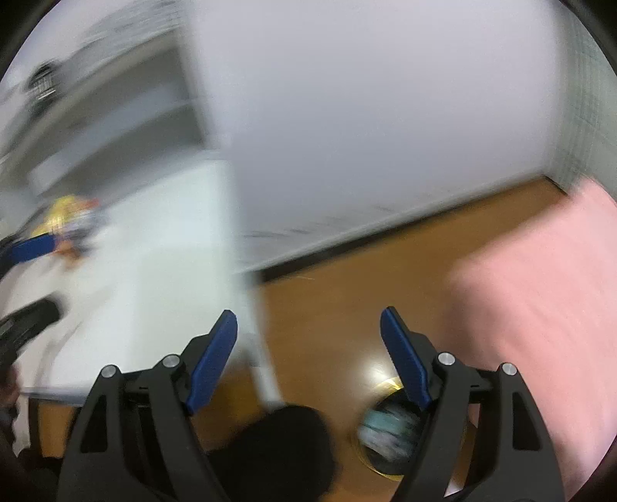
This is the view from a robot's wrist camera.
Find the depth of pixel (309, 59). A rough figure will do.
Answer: 48 centimetres
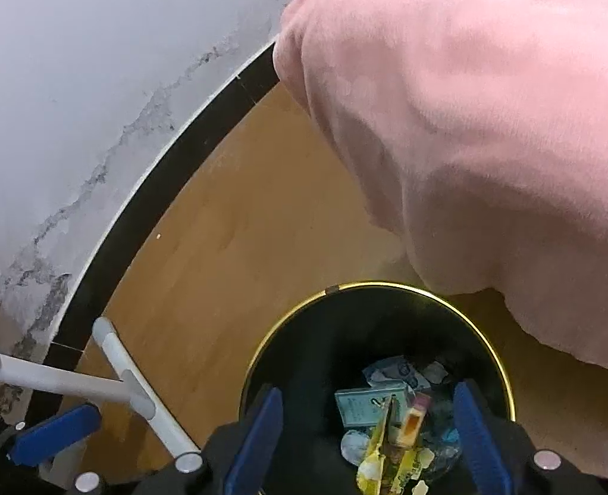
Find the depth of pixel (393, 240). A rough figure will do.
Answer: 59 centimetres
